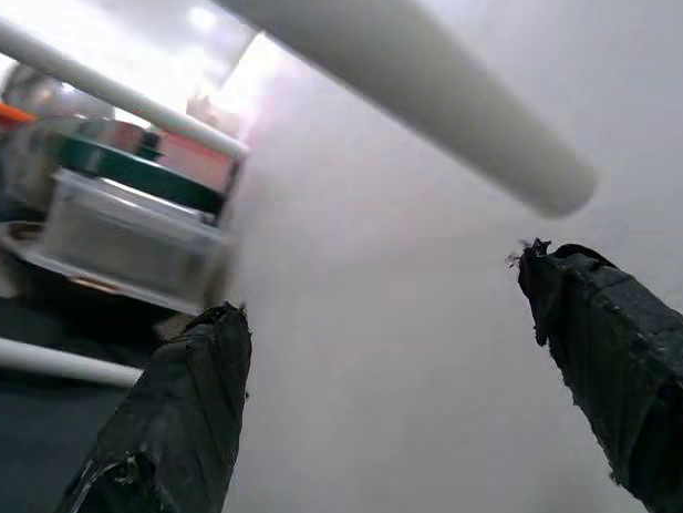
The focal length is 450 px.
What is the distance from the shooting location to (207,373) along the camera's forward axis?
0.258 feet

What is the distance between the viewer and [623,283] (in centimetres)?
7.6

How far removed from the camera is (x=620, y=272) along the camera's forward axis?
0.262 feet

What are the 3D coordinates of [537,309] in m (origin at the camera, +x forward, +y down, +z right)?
(0.095, 0.011, 0.042)

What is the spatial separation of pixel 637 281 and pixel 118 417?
8.6 centimetres

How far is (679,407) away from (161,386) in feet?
0.248

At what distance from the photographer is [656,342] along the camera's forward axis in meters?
0.064

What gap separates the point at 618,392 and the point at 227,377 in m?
0.066

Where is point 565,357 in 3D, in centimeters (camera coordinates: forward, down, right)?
(8.7, 2.0, 4.4)

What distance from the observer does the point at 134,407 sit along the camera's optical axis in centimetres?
6.7

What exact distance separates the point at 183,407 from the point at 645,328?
0.237 ft

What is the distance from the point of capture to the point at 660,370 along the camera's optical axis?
0.061m

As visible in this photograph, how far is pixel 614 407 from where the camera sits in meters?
0.070

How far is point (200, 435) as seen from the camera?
0.071 m

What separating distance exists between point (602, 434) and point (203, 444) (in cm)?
6.7

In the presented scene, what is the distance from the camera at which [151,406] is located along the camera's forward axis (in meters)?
0.068

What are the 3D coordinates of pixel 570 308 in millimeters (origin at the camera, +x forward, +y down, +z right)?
(83, 10, 43)
